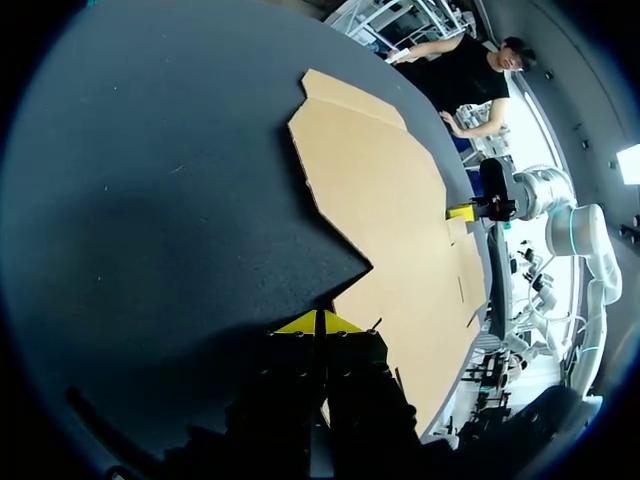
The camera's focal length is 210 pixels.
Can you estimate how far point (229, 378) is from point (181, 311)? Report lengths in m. 0.035 meters
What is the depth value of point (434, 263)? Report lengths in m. 0.205 meters
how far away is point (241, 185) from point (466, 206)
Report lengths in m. 0.307 meters
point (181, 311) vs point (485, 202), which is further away point (485, 202)
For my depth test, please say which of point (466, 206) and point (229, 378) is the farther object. point (466, 206)
